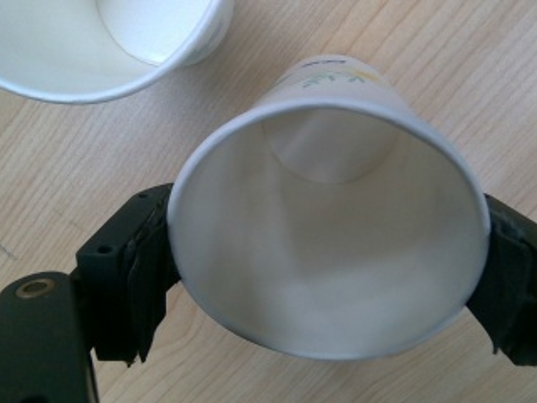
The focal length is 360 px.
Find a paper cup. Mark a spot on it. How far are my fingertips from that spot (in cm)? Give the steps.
Where the fingertips would meet: pixel (303, 222), depth ≈ 11.2 cm
Paper cup: pixel (331, 222), depth ≈ 12.8 cm
Ahead = object depth - fingertip depth = 12.8 - 11.2 = 1.6 cm
Right of the fingertips ≈ 1.1 cm
Down from the fingertips ≈ 0.1 cm
Total distance = sqrt(ahead^2 + right^2 + down^2) = sqrt(1.6^2 + 1.1^2 + 0.1^2) = 1.9 cm
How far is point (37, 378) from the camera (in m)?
0.047
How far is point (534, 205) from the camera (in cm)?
16.4
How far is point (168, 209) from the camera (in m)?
0.080
